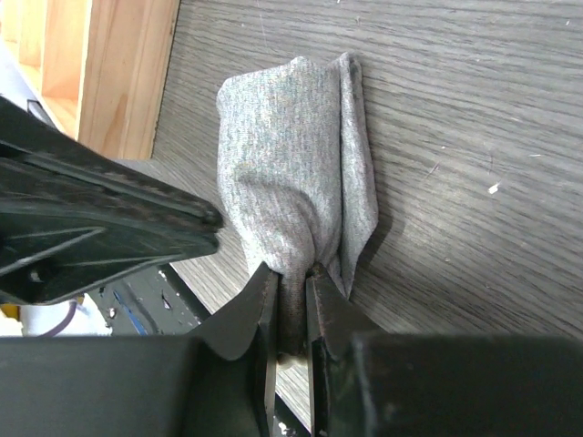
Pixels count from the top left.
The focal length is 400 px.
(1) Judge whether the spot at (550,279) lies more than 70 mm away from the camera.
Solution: Yes
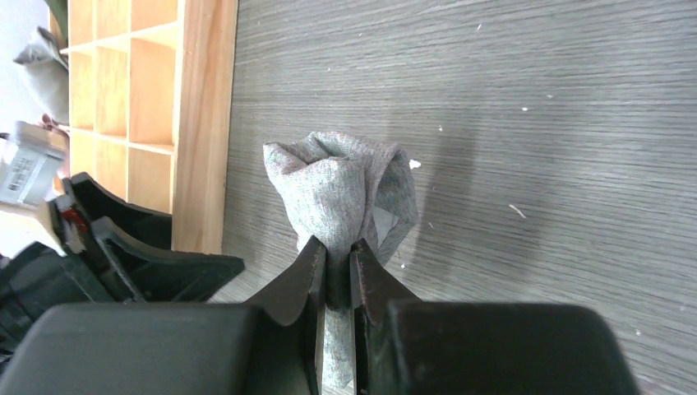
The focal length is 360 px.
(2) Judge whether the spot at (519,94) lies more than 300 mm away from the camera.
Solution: No
